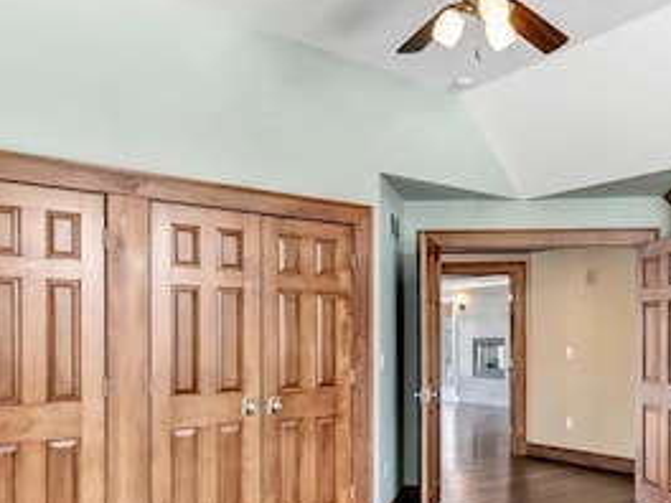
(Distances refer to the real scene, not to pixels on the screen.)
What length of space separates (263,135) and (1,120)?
3.91ft

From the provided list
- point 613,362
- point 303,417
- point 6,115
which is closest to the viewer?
point 6,115

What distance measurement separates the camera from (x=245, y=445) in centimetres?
399

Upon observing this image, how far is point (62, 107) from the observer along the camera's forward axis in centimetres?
365

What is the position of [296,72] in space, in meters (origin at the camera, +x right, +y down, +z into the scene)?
(-0.16, -0.92, 3.98)

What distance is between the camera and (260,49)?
12.6 feet

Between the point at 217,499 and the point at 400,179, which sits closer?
the point at 217,499

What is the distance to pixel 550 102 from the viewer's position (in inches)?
166

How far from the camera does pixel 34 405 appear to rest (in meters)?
3.51

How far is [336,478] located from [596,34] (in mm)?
2977

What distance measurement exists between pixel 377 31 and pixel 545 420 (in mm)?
4913

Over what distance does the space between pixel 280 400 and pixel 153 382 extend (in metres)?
0.72

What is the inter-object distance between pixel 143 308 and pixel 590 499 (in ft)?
12.1

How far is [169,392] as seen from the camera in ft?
12.5

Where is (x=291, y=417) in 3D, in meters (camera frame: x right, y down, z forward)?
(-0.24, 1.00, 4.17)

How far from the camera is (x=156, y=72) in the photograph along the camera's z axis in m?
3.71

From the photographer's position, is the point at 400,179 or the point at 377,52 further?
the point at 400,179

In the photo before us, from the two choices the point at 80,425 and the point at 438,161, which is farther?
the point at 438,161

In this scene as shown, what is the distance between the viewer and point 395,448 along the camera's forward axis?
16.2 ft

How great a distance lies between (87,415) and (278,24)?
6.96 feet

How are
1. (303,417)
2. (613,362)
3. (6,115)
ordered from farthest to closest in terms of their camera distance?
(613,362) → (303,417) → (6,115)

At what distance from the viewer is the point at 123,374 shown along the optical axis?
371 centimetres

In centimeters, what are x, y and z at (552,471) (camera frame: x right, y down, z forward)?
(213, 216, 633)
